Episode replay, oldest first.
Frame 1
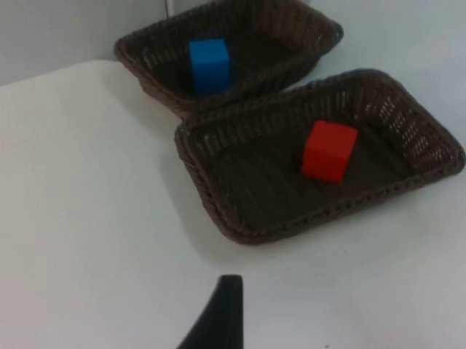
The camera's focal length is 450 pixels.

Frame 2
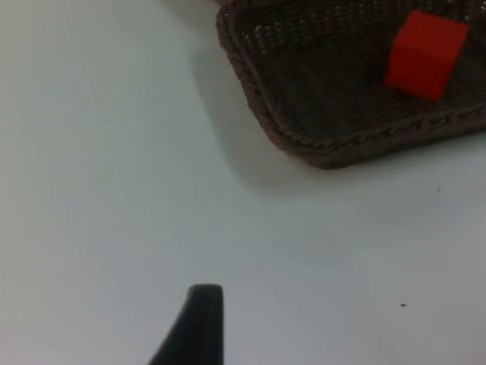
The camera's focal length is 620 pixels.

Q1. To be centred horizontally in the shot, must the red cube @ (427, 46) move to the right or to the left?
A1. left

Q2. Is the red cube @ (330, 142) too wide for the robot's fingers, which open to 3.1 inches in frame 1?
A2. Nope

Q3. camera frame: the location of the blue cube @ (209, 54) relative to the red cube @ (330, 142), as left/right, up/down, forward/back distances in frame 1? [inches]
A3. left: 5.6, up: 5.0, forward: 3.8

